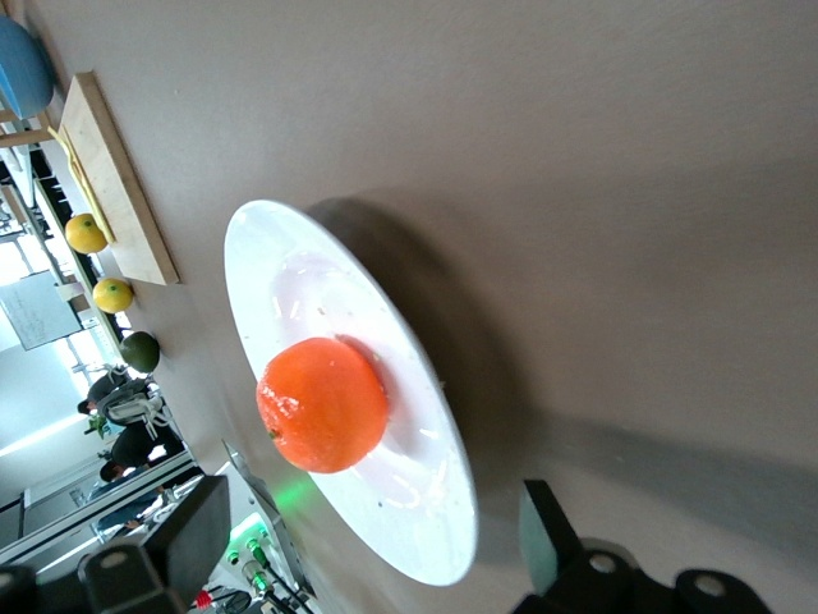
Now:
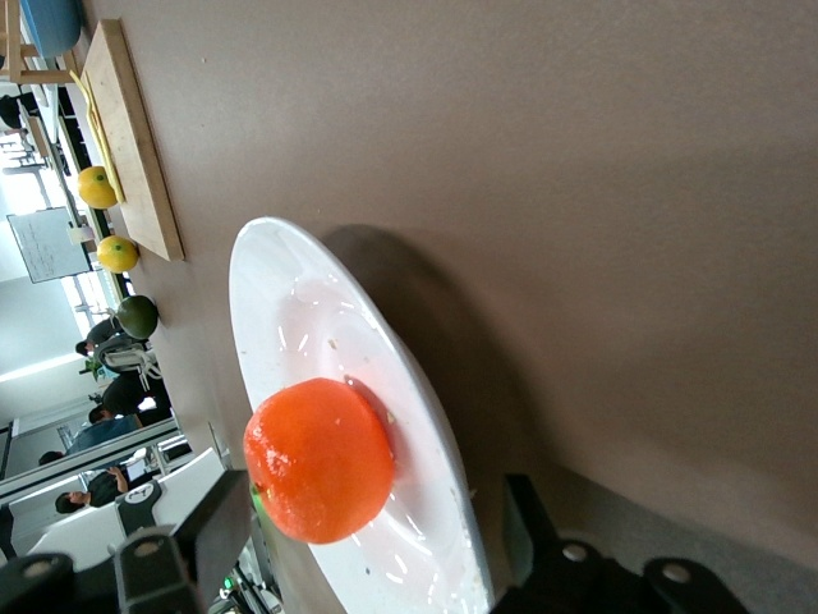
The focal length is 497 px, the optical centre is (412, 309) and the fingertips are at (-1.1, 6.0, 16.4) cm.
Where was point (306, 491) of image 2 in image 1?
[314, 423]
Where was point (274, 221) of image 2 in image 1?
[258, 204]
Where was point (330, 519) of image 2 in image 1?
[338, 444]
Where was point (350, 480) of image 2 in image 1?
[350, 410]
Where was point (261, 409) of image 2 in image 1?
[267, 369]
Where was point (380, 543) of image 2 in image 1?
[387, 478]
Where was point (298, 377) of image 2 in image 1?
[295, 341]
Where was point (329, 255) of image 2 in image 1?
[311, 221]
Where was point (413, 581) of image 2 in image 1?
[416, 504]
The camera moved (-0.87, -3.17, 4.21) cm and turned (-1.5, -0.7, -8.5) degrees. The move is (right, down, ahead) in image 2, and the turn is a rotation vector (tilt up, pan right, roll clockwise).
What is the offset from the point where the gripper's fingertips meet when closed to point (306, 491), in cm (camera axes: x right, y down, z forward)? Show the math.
Match in image 1: (314, 423)
Lens distortion: small
With the camera's turn undone = (314, 423) rotated by (1.5, 0.7, 8.5) degrees = (306, 394)
Parallax in y = 394 - 491 = -97 px
Pixels from centre = 394 - 309 = 85 px
Depth = (focal length · move down - pixels from centre · move ahead) / parallax = (497 · (-3.17) - 85 · 4.21) / (-97) = (-1575.49 - 357.85) / (-97) = -1933.34 / (-97) = 19.9 cm
Right of the camera = (x - centre x) · depth / focal length = (306 - 412) · 19.9 / 497 = -4.2 cm
Down from the camera = (y - centre y) · depth / focal length = (491 - 309) · 19.9 / 497 = 7.3 cm
Offset = (right, down, depth) - fingertips = (-4.2, 7.3, 19.9) - (-1.1, 6.0, 16.4) = (-3.1, 1.3, 3.5) cm
Would closing now pinch that exact spot? no
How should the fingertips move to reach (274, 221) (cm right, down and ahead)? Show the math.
Match in image 1: (258, 204)
Lens distortion: small
With the camera's turn undone = (258, 204) rotated by (1.5, 0.7, 8.5) degrees = (282, 169)
Parallax in y = 169 - 221 = -52 px
Pixels from centre = 169 - 309 = -140 px
Depth = (focal length · move down - pixels from centre · move ahead) / parallax = (497 · (-3.17) - (-140) · 4.21) / (-52) = (-1575.49 - (-589.4)) / (-52) = -986.09 / (-52) = 19.0 cm
Right of the camera = (x - centre x) · depth / focal length = (274 - 412) · 19.0 / 497 = -5.3 cm
Down from the camera = (y - centre y) · depth / focal length = (221 - 309) · 19.0 / 497 = -3.4 cm
Offset = (right, down, depth) - fingertips = (-5.3, -3.4, 19.0) - (-1.1, 6.0, 16.4) = (-4.2, -9.4, 2.6) cm
Would closing now pinch that exact spot? no
